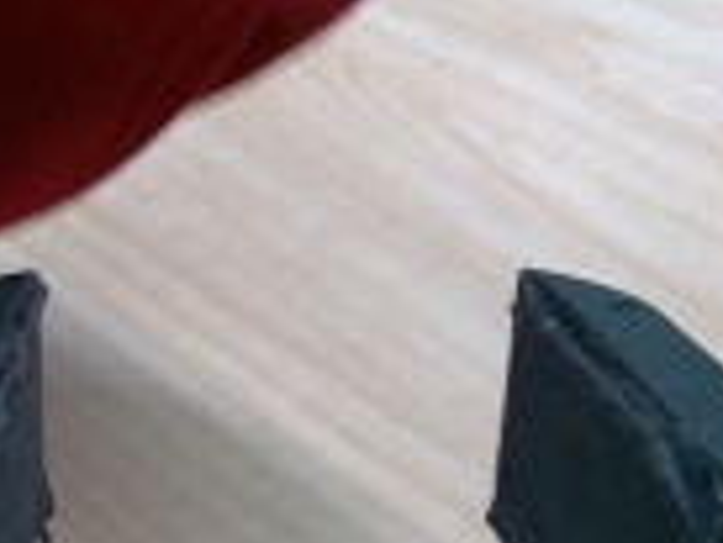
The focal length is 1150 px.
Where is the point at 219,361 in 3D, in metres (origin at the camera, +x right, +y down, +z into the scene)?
(-0.032, 0.020, 0.253)

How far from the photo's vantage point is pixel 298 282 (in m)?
0.275

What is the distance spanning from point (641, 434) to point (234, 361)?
174mm

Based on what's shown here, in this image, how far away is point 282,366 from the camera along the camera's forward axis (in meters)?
0.254

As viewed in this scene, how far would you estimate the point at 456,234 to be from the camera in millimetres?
293

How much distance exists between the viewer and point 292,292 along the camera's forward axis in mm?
273

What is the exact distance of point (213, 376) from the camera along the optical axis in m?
0.250

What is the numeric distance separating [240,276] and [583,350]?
183 millimetres

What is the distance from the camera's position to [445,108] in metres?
0.337

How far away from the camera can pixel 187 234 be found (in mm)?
286

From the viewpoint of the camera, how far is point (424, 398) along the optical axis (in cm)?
25.0

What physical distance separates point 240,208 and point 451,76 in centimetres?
8.8

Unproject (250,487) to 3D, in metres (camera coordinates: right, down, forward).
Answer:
(-0.023, 0.043, 0.228)

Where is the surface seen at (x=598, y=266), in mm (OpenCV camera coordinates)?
(55, -1, 288)

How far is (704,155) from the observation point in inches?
12.85
